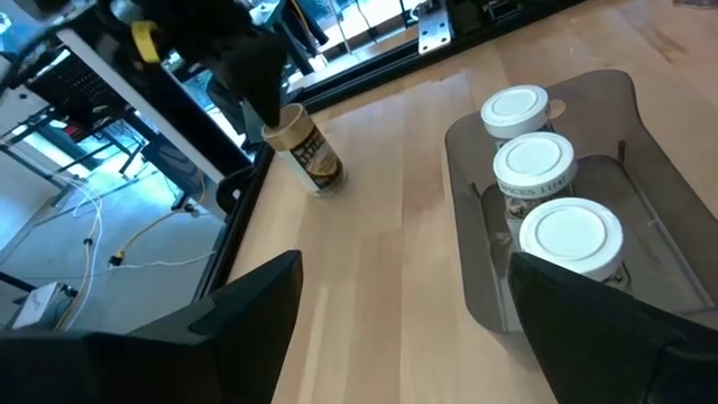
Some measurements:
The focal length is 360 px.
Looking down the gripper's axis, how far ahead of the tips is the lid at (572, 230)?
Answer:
6.5cm.
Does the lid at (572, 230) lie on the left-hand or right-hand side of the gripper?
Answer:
Right.
